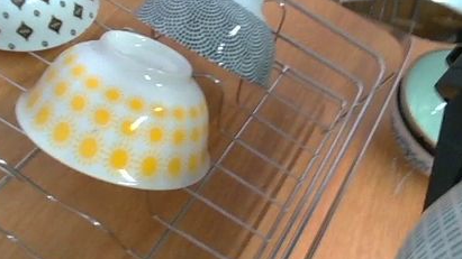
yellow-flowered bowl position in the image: 117,113
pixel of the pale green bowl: 418,102
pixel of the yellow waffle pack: can't see any yellow waffle pack
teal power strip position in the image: teal power strip not visible
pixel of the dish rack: 349,158
